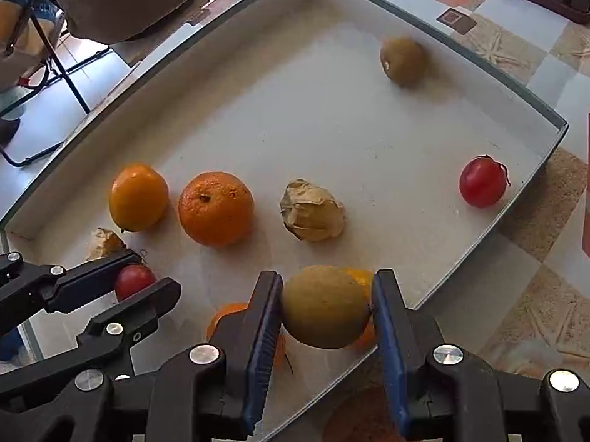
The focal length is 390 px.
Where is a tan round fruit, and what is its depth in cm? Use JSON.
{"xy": [326, 306], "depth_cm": 10.2}
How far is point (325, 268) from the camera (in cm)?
11.4
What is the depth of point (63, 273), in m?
0.147
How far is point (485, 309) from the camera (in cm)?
16.4
